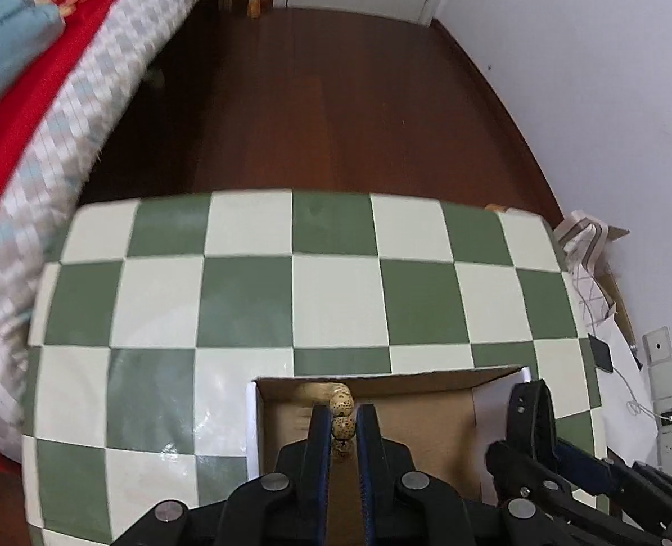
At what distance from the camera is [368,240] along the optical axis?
0.313 m

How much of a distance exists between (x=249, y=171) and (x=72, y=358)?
774mm

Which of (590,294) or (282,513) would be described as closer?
(282,513)

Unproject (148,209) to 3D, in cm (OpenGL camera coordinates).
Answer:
(-17.8, 6.6, -29.2)

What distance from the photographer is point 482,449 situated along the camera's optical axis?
9.21 inches

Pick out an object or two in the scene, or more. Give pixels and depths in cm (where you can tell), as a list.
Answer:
- wooden bead bracelet [341,418]
- bed [0,139]
- open cardboard box [456,420]: 24.8 cm

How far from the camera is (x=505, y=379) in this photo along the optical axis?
0.726ft

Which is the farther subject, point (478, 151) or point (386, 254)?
point (478, 151)

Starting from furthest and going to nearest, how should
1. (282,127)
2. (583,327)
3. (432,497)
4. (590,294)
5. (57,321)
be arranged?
1. (282,127)
2. (590,294)
3. (583,327)
4. (57,321)
5. (432,497)

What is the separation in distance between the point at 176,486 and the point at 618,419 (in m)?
0.776

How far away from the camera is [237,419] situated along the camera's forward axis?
22.4 cm

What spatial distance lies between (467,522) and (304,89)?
1312mm

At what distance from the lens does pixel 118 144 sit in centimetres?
90.0

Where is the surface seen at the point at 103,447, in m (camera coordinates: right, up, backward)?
(-0.179, -0.124, -0.193)

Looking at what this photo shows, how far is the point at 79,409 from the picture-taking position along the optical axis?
0.661 ft

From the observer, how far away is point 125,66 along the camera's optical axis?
44.2cm

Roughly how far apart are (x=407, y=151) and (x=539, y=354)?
903 millimetres

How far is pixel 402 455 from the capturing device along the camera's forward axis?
0.085 m
